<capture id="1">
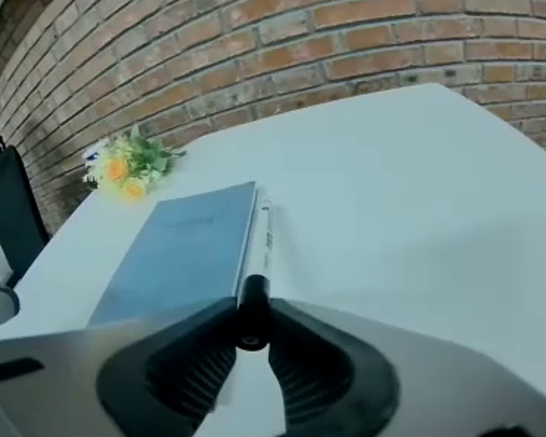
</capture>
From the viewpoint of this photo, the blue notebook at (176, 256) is 208mm away.
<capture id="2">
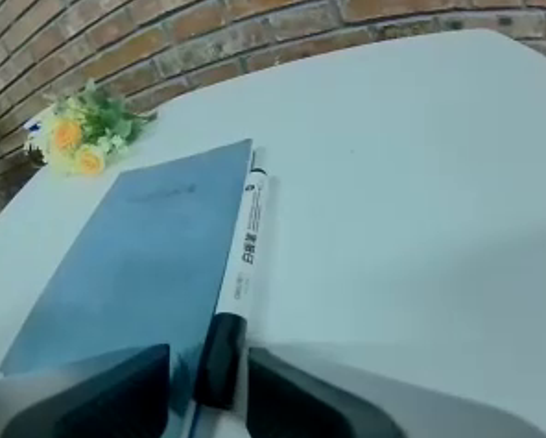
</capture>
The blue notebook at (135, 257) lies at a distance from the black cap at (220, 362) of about 76mm.
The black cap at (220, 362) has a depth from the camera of 119mm.
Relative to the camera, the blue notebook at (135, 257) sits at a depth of 146mm.
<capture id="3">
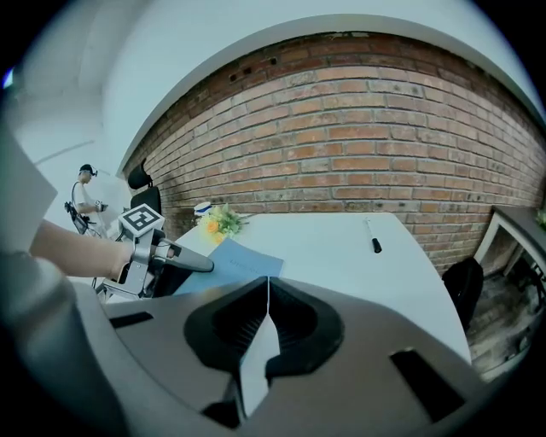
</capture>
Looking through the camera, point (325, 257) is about 271mm away.
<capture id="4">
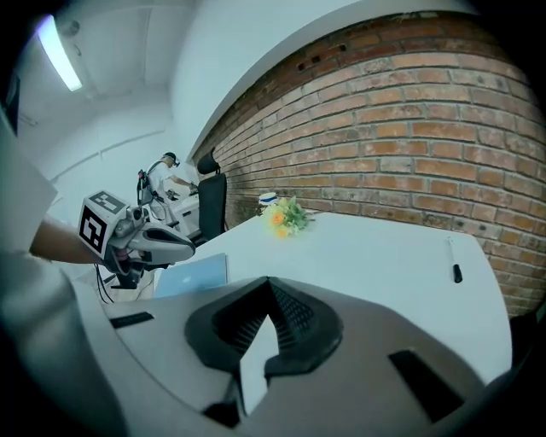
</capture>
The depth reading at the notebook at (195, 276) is 297mm.
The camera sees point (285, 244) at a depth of 355mm.
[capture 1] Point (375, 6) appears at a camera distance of 329mm.
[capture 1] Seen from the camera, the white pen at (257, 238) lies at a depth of 204mm.
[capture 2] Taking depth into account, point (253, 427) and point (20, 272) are 266mm apart.
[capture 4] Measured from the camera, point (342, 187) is 500mm away.
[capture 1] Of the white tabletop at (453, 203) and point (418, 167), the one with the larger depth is point (418, 167).
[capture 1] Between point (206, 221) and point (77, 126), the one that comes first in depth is point (206, 221).
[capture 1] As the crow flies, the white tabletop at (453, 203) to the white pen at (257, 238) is 179mm.
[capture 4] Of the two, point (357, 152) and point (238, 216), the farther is point (238, 216).
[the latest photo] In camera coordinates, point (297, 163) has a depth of 619mm.
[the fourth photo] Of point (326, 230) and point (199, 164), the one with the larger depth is point (199, 164).
